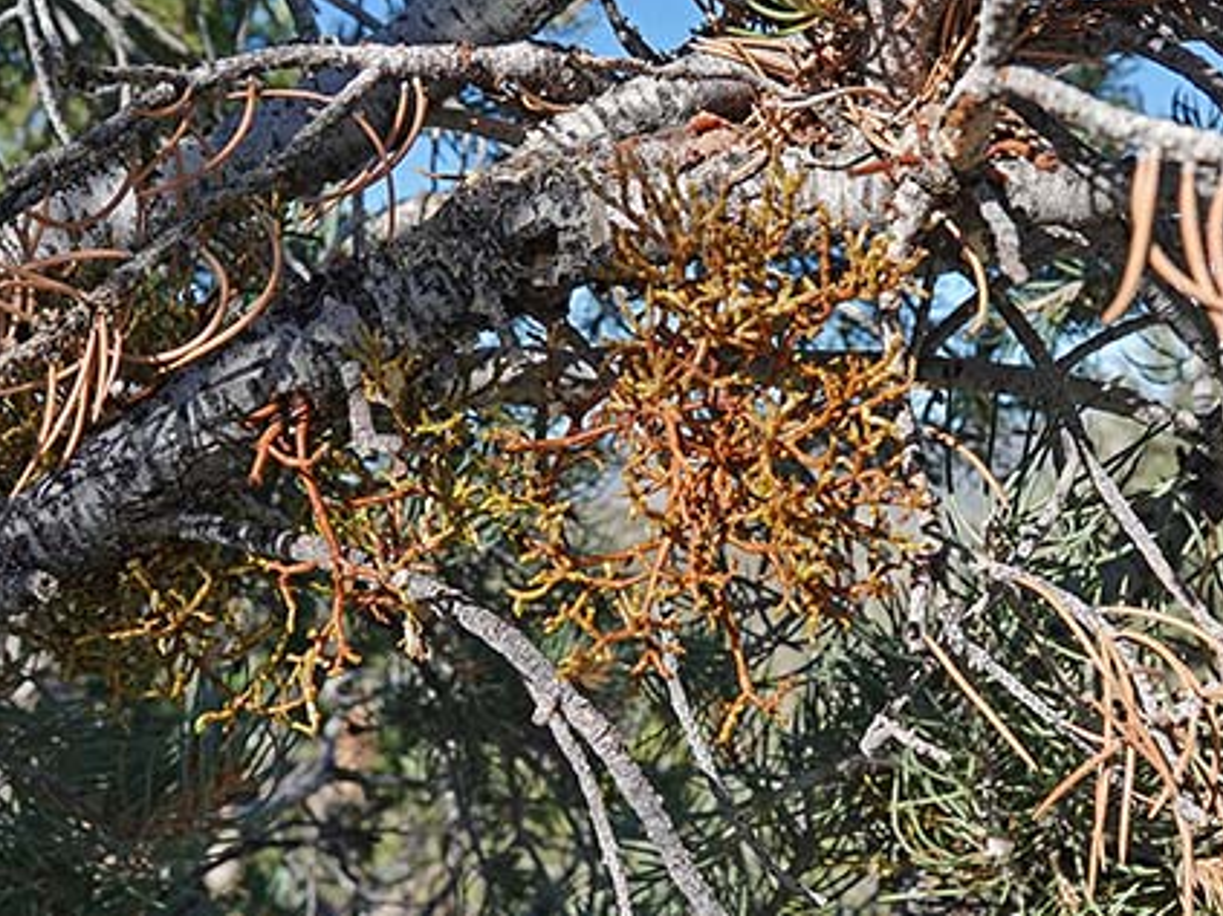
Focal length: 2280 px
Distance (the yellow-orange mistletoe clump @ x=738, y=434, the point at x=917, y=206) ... 2.5 in
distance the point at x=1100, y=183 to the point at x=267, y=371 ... 8.0 in
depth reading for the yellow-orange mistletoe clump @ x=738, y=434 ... 19.8 in
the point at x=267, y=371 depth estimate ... 21.7 in
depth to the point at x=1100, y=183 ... 19.3 in
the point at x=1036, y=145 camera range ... 20.2 in
